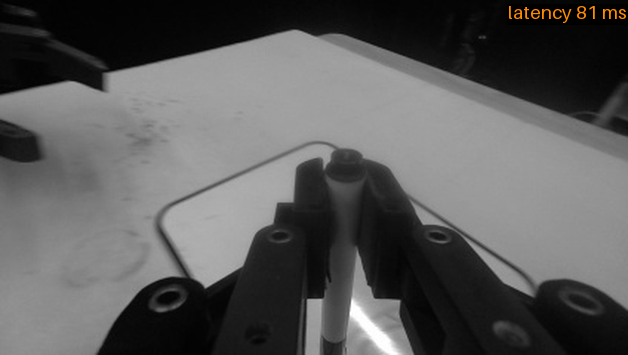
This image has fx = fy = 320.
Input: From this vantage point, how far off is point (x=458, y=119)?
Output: 346 mm
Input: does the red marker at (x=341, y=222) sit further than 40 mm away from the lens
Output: yep
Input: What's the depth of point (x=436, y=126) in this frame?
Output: 334 mm
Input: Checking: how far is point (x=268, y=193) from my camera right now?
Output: 245 mm
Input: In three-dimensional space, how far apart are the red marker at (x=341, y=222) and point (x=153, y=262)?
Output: 157 mm
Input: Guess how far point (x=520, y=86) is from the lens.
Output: 1611 mm
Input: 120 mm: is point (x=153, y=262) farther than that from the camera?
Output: yep
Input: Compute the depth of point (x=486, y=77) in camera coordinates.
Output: 1756 mm
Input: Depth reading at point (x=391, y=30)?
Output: 1458 mm
